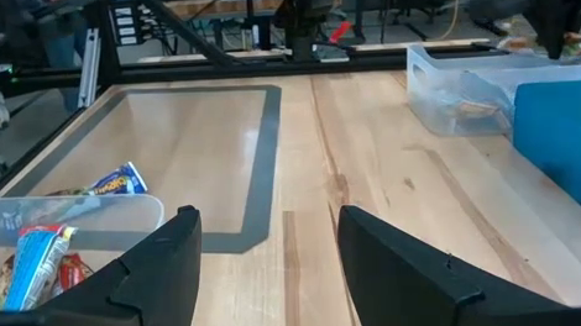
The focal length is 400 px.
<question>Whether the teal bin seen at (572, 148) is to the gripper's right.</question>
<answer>yes</answer>
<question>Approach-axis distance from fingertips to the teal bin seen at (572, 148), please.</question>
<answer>0.237 m</answer>
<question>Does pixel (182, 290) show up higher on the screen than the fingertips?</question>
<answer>no</answer>
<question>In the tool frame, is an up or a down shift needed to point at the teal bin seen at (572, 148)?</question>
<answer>down</answer>
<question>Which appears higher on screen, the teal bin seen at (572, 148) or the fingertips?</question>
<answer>the teal bin seen at (572, 148)</answer>
